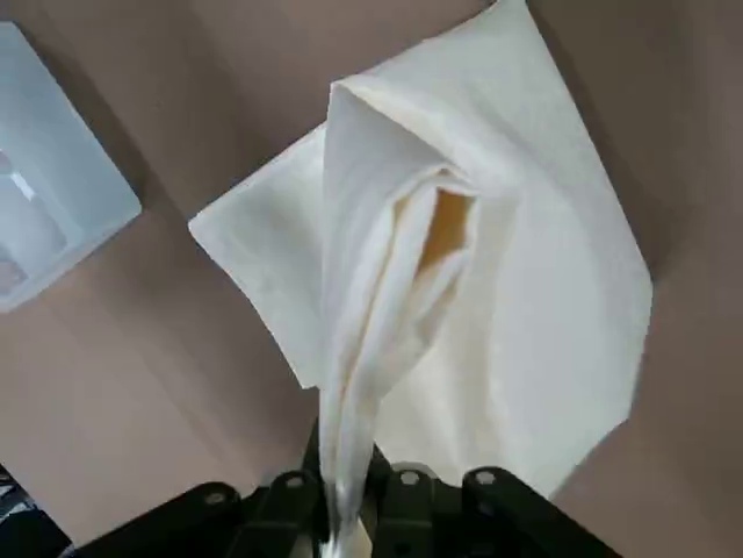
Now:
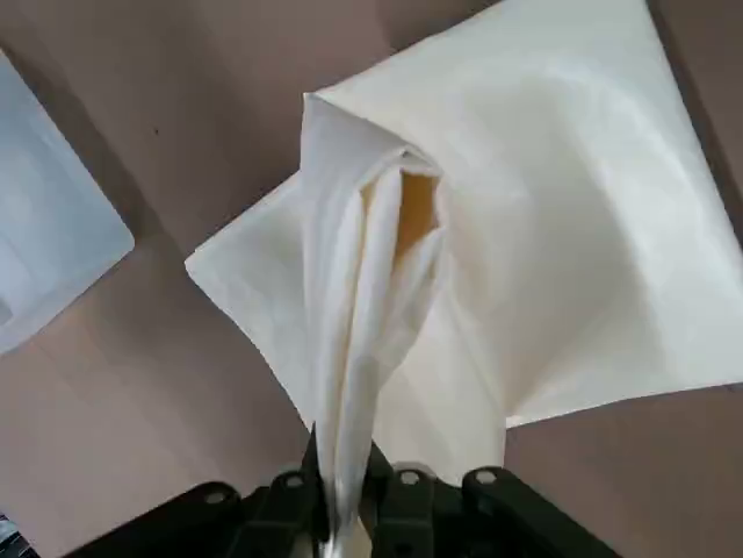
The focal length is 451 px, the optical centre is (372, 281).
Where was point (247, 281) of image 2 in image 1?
[243, 242]
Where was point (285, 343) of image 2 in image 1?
[274, 295]
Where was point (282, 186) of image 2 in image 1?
[275, 162]
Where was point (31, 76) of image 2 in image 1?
[49, 58]
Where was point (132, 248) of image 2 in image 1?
[139, 213]
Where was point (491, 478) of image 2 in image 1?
on the gripper
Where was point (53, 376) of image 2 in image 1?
[57, 331]
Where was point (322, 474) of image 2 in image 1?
on the gripper
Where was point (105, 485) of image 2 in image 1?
[103, 432]
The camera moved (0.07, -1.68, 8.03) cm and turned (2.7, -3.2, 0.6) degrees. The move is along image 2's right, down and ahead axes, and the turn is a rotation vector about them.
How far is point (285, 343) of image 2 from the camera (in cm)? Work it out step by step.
Match in image 1: (274, 295)
Lens distortion: small
Without the rotation = (274, 295) rotated by (-2.7, 3.2, -0.6) degrees = (300, 317)
Parallax in y = 317 − 343 = -26 px
Pixels from centre = 317 − 281 = 36 px
Depth = (focal length × move down − pixels from centre × move ahead) ÷ parallax = (451 × (-1.68) − 36 × 8.03) ÷ (-26) = (-757.68 − 289.08) ÷ (-26) = -1046.76 ÷ (-26) = 40.3 cm
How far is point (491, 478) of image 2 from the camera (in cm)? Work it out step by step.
Match in image 1: it moves with the camera, so can't triangulate
Depth by eye ≈ 10.0 cm
